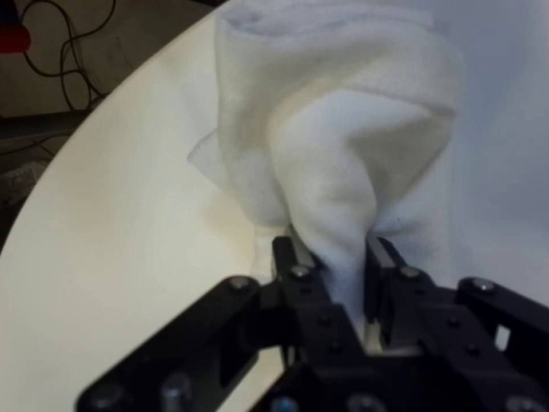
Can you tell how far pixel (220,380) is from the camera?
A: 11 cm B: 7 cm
A

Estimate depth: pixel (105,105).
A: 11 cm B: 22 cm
B

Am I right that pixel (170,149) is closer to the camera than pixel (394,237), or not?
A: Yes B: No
B

